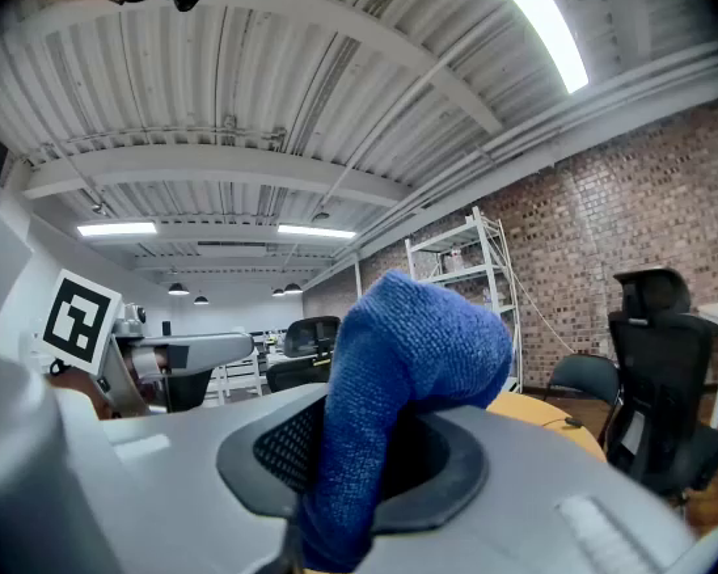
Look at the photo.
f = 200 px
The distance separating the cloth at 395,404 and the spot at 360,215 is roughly 146.2 inches.
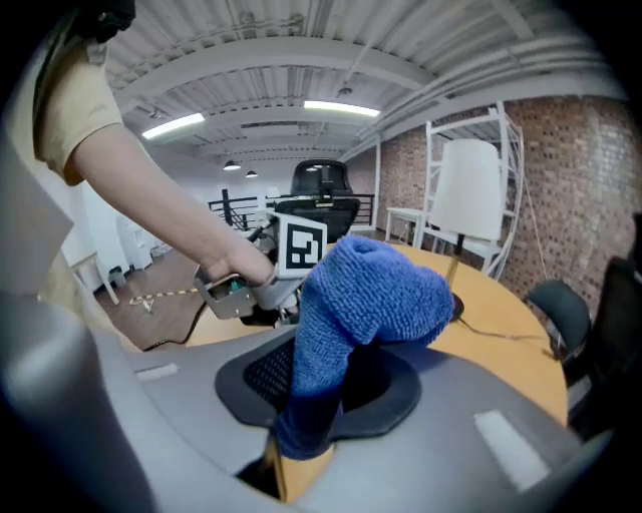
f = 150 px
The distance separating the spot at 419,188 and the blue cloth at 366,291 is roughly 130.8 inches.
